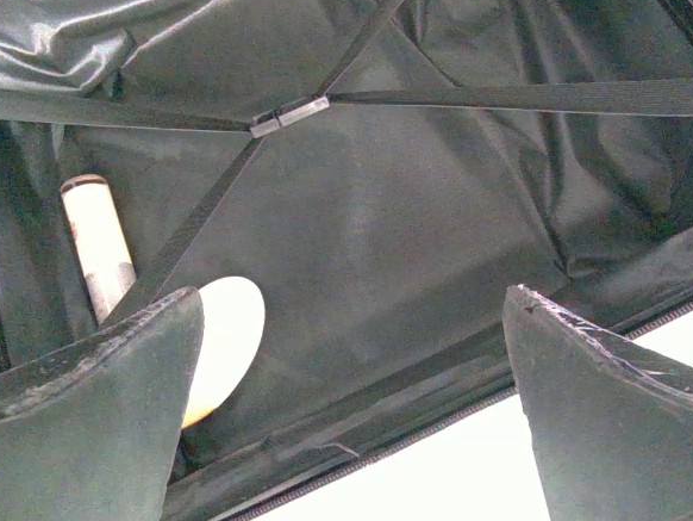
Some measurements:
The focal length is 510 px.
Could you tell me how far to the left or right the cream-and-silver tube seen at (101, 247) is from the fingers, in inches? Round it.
Measured left/right from the fingertips, the cream-and-silver tube seen at (101, 247) sits 7 inches left.
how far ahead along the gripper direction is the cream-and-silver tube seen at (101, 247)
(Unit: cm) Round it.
Along the gripper's pointing direction, the cream-and-silver tube seen at (101, 247) lies ahead of the fingertips by 13 centimeters.
